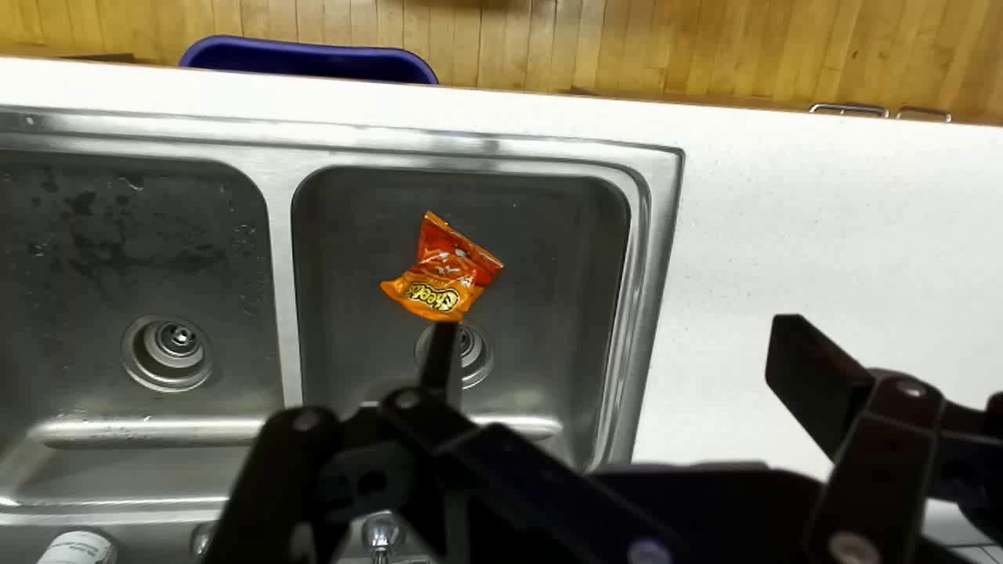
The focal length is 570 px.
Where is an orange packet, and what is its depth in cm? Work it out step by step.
Pixel: (436, 291)
Endpoints: (413, 313), (465, 237)
Apparent span = √((465 - 413)² + (313 - 237)²) = 92 px
True span ≈ 12.2 cm
Distance from the camera = focal length · true span / apparent span = 570 · 12.2 / 92 = 75.6 cm
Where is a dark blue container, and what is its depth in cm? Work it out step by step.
Pixel: (221, 52)
Endpoints: (187, 50), (430, 67)
Apparent span = √((430 - 187)² + (67 - 50)²) = 244 px
True span ≈ 34.2 cm
Distance from the camera = focal length · true span / apparent span = 570 · 34.2 / 244 = 79.9 cm
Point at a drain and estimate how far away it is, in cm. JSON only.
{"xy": [165, 345], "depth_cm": 76.7}
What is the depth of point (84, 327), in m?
0.733
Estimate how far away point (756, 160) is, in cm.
60.9
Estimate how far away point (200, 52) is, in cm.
81.2
